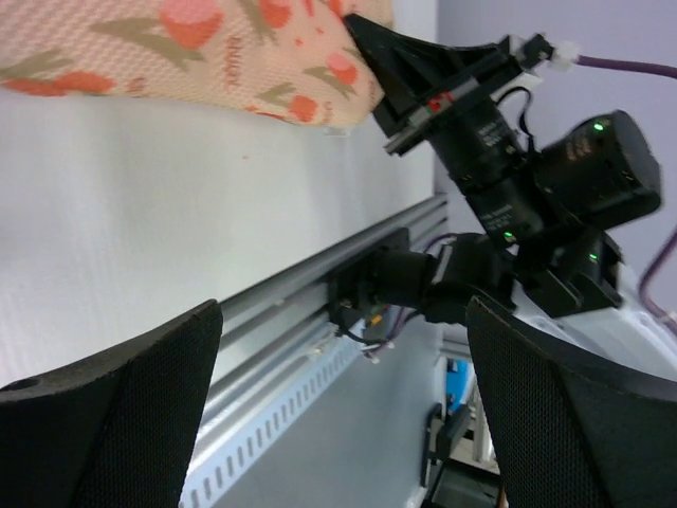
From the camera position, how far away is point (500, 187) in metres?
0.298

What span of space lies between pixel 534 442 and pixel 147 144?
0.713 feet

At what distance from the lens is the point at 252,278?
0.995ft

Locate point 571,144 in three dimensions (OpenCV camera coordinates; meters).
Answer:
(0.146, -0.072, 0.264)

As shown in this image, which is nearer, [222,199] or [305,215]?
[222,199]

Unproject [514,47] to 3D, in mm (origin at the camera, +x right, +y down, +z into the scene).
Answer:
(127, -156, 307)

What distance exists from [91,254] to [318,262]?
8.09 inches

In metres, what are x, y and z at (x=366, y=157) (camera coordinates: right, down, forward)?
(0.024, -0.105, 0.442)

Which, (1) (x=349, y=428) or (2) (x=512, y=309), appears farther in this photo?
(1) (x=349, y=428)

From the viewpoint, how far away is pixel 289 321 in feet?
1.143

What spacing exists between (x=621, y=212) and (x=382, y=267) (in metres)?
0.231

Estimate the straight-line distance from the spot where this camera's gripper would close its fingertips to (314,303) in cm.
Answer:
23.5

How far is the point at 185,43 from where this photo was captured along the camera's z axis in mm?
171

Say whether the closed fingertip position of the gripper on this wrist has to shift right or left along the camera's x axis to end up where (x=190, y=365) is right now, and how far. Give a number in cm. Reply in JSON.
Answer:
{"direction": "left", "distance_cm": 4.3}

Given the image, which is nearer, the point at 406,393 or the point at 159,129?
the point at 159,129

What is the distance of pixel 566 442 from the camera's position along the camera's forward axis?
80 mm

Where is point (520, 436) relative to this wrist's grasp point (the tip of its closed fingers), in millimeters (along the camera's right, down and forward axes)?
(45, 26, -48)

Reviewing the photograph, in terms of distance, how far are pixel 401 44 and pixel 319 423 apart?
34.7 centimetres

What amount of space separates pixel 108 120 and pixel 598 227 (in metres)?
0.310

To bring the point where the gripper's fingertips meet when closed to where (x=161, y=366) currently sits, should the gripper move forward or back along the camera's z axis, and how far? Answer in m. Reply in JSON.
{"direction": "back", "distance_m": 0.048}

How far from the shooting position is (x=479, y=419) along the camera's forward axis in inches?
49.16

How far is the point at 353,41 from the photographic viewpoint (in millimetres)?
284

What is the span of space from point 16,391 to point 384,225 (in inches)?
17.54

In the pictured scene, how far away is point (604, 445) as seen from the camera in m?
0.068

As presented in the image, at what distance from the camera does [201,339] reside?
0.420ft

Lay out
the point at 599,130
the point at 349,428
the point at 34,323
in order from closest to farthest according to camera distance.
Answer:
the point at 34,323 < the point at 599,130 < the point at 349,428

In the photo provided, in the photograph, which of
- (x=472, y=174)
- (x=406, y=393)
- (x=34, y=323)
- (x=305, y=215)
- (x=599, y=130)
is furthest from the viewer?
(x=406, y=393)
